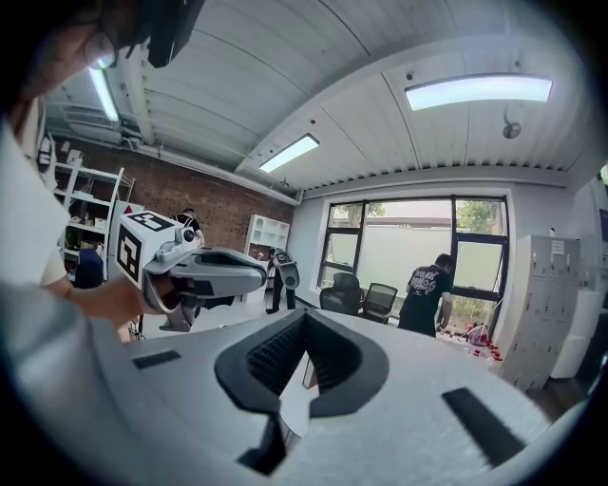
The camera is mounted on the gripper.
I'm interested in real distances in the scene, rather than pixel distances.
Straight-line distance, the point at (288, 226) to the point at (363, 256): 2.1 metres.
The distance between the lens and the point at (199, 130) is 1.7 metres.
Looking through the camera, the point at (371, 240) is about 2.8 metres away.
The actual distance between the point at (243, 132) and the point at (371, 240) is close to 3.0 metres.
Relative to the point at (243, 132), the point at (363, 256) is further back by 1.1 metres.
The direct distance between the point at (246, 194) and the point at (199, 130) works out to 1.7 metres.
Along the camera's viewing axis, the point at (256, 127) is 1.7 metres out.
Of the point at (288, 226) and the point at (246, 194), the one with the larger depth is the point at (288, 226).
